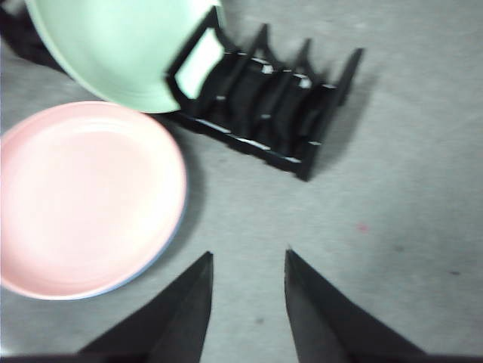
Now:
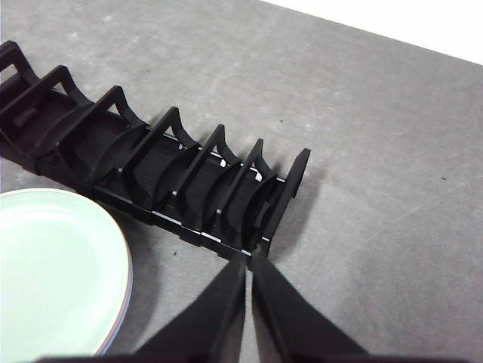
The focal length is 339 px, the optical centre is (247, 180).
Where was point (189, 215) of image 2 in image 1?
[236, 123]
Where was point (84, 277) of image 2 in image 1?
[140, 182]
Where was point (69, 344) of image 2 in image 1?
[132, 239]
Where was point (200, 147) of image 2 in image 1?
[241, 53]
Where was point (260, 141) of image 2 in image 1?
[307, 41]
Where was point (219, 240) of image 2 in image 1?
[267, 148]
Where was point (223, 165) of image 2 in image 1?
[266, 71]
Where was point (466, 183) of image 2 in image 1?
out of view
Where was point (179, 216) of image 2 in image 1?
[226, 124]
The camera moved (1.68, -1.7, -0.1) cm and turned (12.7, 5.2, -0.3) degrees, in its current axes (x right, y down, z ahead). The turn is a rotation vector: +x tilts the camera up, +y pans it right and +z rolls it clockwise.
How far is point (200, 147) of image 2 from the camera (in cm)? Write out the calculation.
Same point in image 1: (241, 53)
Lens distortion: small
Corrected for the turn = (241, 53) rotated by (-12.7, -5.2, 0.3) degrees = (212, 133)
Shift in y = 133 − 147 = -14 px
Pixels from centre = 133 − 180 = -47 px
Depth = (focal length × move down − pixels from centre × move ahead) / shift = (339 × (-1.7) − (-47) × (-0.1)) / (-14) = (-576.3 − 4.7) / (-14) = -581 / (-14) = 41.5 cm
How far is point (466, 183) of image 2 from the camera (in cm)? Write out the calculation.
Same point in image 1: out of view, so can't triangulate
Depth ≈ 44.2 cm
